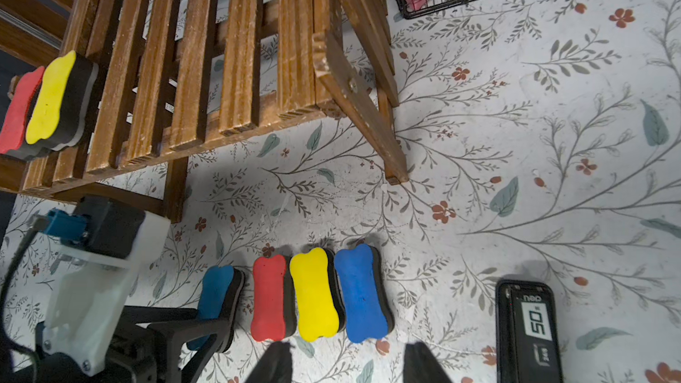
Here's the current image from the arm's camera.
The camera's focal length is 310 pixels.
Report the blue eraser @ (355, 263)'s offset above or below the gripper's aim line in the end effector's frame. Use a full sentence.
In the gripper frame, the vertical correction needed to align with the blue eraser @ (355, 263) is 3.4 in down.
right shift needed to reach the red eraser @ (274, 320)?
No
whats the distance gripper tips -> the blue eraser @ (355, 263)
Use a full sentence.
From the fingertips, the distance to the blue eraser @ (355, 263) comes to 6.6 in.
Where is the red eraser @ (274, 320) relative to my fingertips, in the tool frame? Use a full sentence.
The TCP reaches the red eraser @ (274, 320) after a tool-frame translation of 2.8 in left, 5.5 in down and 5.3 in forward.
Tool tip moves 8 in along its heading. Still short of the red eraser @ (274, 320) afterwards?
No
